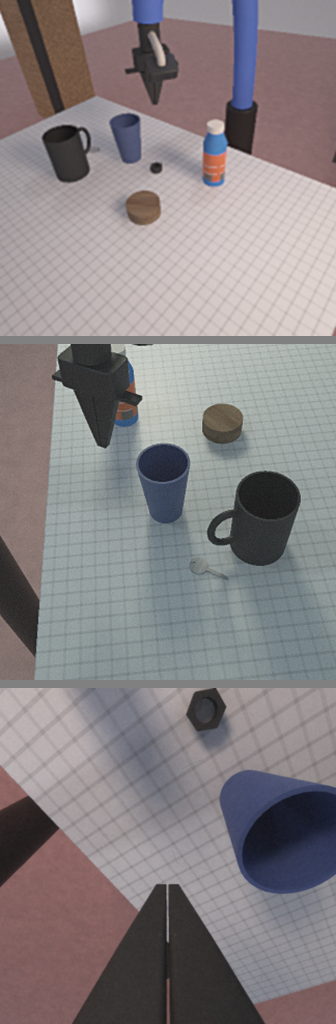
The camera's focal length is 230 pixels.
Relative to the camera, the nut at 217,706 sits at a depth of 17.0 cm.
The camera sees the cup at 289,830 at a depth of 18.0 cm.
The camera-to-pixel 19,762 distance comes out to 20.0 cm.
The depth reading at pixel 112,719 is 18.4 cm.
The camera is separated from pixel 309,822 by 16.3 cm.
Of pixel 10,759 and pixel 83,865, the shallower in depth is pixel 10,759.
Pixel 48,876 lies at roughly 136.7 cm from the camera.
